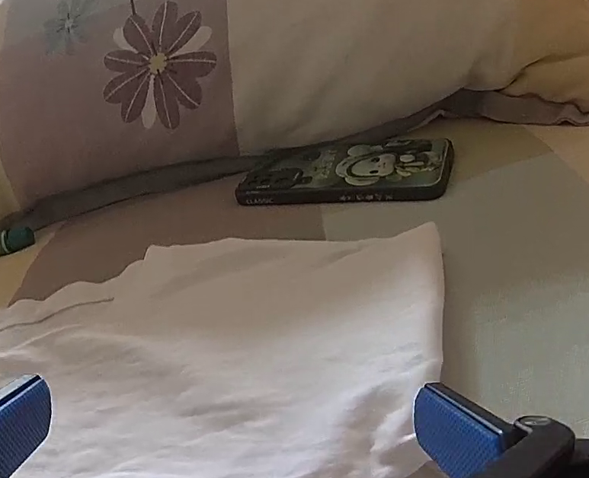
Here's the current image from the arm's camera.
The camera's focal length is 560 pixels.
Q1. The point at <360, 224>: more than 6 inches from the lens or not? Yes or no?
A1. Yes.

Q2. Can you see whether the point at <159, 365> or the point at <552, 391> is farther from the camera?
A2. point at <159, 365>

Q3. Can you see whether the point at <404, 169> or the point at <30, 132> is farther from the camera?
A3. point at <30, 132>

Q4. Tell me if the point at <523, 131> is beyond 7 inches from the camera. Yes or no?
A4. Yes.

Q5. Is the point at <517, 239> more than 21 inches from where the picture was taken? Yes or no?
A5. No.

